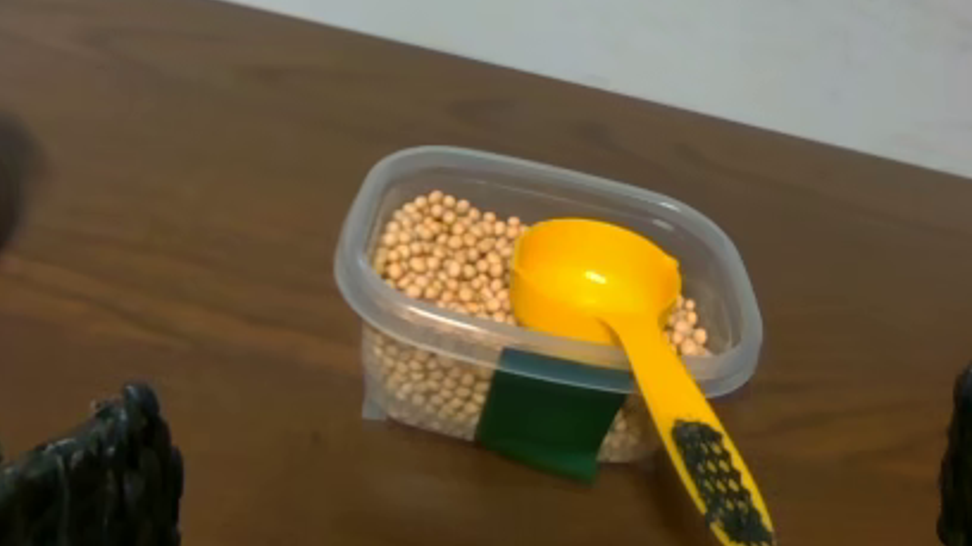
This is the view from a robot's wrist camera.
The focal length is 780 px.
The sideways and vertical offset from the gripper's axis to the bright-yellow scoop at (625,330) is 2.6 cm to the right and 8.4 cm down.
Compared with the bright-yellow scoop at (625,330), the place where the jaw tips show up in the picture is lower.
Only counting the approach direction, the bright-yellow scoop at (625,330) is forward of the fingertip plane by 15.1 cm.
